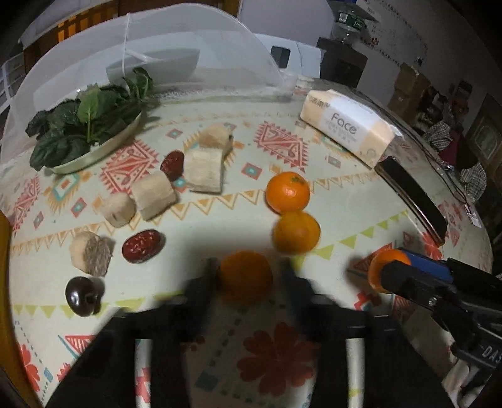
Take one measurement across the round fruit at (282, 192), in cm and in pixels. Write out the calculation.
Physical span ≈ 3.5 cm
Edges: (265, 195), (309, 188)
Span in pixels = sqrt((309 - 265)^2 + (195 - 188)^2) = 45 px
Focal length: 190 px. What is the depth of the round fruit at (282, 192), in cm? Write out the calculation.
Distance from the camera = focal length * physical span / span in pixels = 190 * 3.5 / 45 = 14.8 cm
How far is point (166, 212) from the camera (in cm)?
14.6
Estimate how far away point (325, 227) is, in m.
0.160
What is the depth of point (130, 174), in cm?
16.5
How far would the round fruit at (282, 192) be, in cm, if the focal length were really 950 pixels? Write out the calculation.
Distance from the camera = focal length * physical span / span in pixels = 950 * 3.5 / 45 = 73.9 cm
